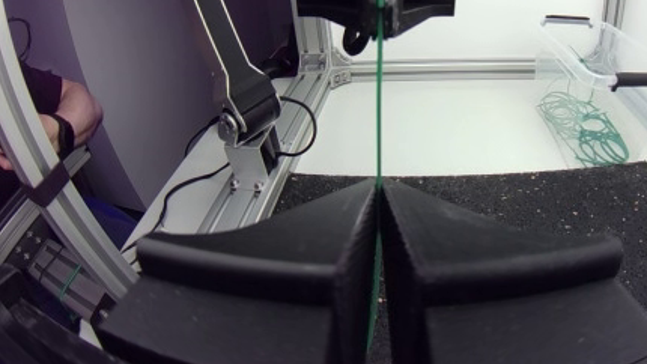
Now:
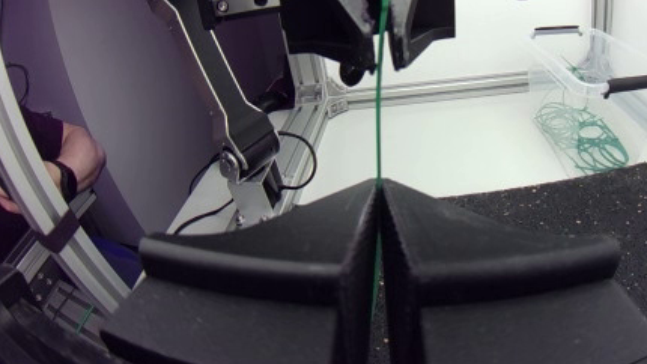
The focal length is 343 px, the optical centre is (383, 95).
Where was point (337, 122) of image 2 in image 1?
[339, 93]
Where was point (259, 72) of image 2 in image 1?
[263, 39]
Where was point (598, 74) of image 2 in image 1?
[604, 69]
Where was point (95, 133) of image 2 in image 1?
[94, 89]
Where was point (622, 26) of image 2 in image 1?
[632, 22]
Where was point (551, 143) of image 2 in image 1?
[553, 132]
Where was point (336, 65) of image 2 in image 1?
[341, 31]
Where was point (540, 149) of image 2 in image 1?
[542, 137]
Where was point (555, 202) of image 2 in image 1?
[553, 191]
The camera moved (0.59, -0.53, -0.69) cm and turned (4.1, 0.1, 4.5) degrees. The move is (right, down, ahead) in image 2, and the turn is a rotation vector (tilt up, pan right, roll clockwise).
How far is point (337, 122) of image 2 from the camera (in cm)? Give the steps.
In image 1: (339, 93)
Lens distortion: small
Without the rotation = (339, 93) rotated by (-4.1, -0.1, -4.5) degrees = (339, 121)
Shift in x = 339 - 337 = 2 px, too small to triangulate
Depth by eye ≈ 77.2 cm
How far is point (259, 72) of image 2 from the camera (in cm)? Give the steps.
In image 1: (263, 39)
Lens distortion: small
Without the rotation = (263, 39) rotated by (-4.1, -0.1, -4.5) degrees = (260, 73)
Shift in x = 260 - 259 = 1 px, too small to triangulate
Depth by eye ≈ 275.7 cm
